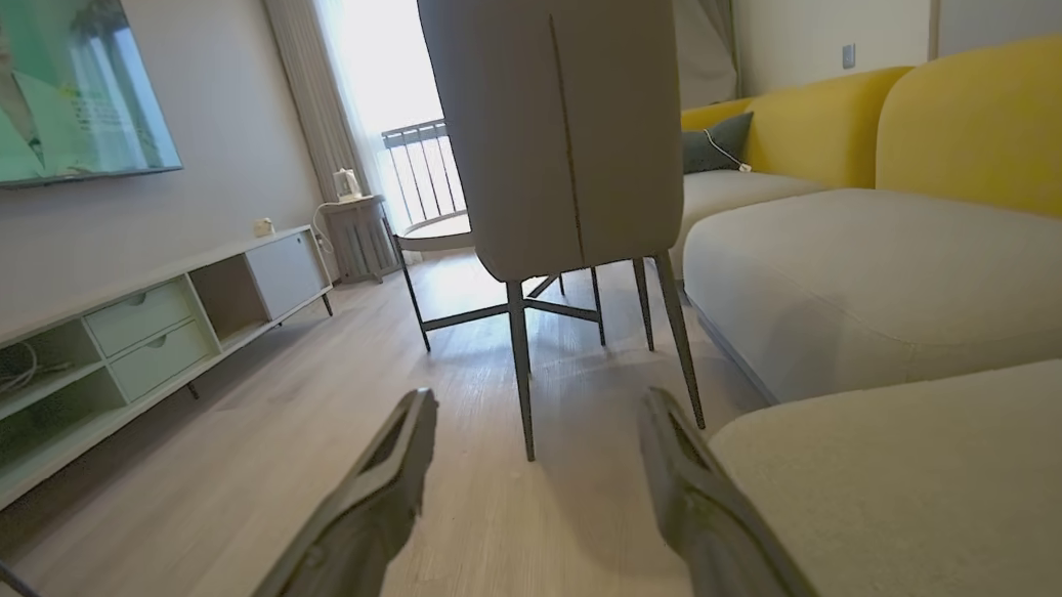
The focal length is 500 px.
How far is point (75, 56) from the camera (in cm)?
191.5
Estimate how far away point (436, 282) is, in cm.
317.7
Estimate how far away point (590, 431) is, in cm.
118.9
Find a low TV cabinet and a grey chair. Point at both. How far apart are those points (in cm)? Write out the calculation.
Low TV cabinet: at (83, 342), depth ≈ 144.4 cm
Grey chair: at (555, 108), depth ≈ 84.0 cm
Difference in the image plane ≈ 141.9 cm
Depth difference = 144.4 − 84.0 = 60.4 cm
Straight-line distance = √(difference in the image plane² + depth difference²) = √(141.9² + 60.4²) = 154.2 cm
